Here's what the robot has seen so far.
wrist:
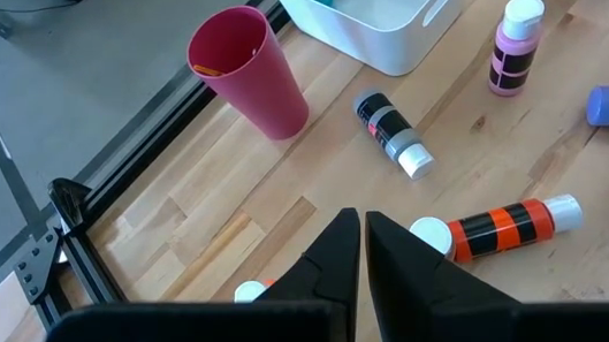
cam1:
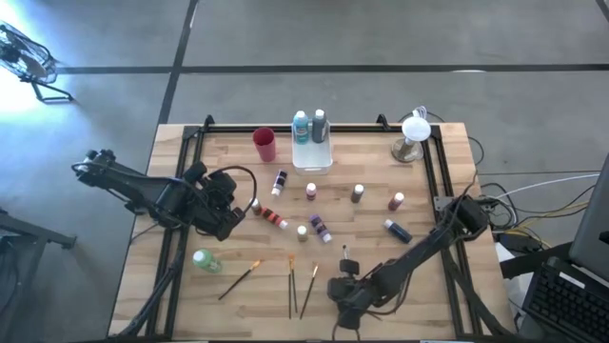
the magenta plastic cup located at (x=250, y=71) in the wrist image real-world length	0.139 m
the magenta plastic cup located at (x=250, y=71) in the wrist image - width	0.068 m
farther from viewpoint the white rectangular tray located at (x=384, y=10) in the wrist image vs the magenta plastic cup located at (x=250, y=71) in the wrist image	The white rectangular tray
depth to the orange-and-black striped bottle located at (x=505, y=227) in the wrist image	0.283 m
